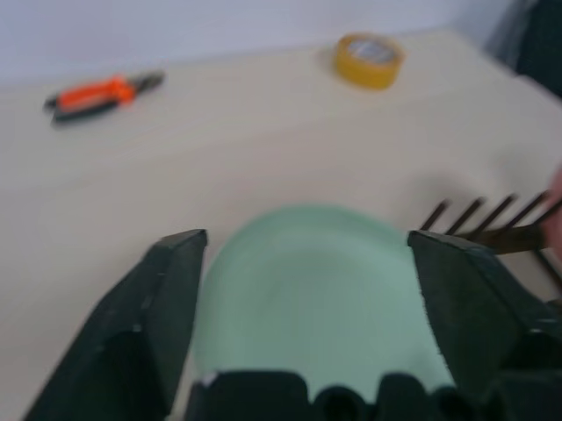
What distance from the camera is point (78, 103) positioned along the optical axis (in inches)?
15.82

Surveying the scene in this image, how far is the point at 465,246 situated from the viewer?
0.264 feet

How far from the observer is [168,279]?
0.234ft

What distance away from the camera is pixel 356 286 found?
292 millimetres

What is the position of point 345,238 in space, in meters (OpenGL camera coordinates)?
(0.059, -0.024, -0.316)

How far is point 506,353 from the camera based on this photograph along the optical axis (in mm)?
64

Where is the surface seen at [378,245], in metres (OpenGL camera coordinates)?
(0.088, -0.030, -0.316)

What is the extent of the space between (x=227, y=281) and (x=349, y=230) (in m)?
0.12

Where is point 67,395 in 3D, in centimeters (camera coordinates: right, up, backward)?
(-3.3, -2.8, -5.3)

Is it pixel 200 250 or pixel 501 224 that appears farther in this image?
pixel 501 224

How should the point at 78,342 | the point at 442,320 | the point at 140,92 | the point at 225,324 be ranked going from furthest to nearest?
the point at 140,92, the point at 225,324, the point at 442,320, the point at 78,342

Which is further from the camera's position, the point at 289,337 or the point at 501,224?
the point at 501,224

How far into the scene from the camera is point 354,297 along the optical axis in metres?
0.28

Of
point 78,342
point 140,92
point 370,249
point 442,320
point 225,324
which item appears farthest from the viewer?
point 140,92

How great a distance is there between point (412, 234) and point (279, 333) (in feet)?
0.57

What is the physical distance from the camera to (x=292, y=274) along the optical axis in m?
0.29

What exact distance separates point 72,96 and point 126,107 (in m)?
0.06

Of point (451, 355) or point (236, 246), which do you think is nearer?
point (451, 355)

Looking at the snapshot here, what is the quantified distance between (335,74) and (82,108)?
13.95 inches

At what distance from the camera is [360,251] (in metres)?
0.31

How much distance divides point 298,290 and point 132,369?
219mm

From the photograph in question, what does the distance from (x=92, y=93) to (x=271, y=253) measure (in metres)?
0.31

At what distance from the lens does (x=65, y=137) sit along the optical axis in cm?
38.1
